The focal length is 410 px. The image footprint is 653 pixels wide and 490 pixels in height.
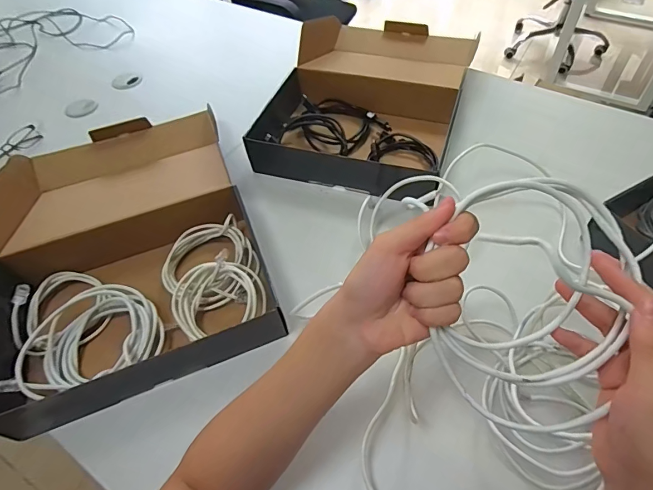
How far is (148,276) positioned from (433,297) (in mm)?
502

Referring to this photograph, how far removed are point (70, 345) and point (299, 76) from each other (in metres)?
0.610

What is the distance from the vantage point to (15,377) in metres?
0.488

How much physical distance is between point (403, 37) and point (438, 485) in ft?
3.065

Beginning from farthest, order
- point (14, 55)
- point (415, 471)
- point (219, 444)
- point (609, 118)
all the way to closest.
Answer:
point (14, 55) > point (609, 118) > point (415, 471) > point (219, 444)

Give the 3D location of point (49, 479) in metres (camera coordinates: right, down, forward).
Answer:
(-0.782, 0.666, 1.214)

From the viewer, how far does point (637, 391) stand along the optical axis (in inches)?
8.88

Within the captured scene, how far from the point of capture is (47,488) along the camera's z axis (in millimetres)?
1205

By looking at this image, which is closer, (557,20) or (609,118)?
(609,118)

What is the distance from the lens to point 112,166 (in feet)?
2.660

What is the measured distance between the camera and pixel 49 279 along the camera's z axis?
62.3cm

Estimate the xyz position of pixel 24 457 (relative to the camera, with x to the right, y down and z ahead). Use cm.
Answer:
(-86.3, 61.0, 123.3)

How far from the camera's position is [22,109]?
1061 millimetres

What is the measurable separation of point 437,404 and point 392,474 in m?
0.096

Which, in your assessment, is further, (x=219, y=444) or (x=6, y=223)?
(x=6, y=223)

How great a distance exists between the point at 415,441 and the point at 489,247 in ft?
0.977

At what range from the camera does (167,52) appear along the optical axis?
3.918ft

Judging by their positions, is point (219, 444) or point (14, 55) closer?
point (219, 444)

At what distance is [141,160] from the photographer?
2.713 ft

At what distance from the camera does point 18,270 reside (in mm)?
600

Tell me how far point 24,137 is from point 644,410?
107.1 cm

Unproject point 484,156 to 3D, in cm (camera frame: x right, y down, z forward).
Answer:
(28.6, -16.0, 71.9)

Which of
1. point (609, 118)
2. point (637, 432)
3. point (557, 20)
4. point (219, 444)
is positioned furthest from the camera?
point (557, 20)
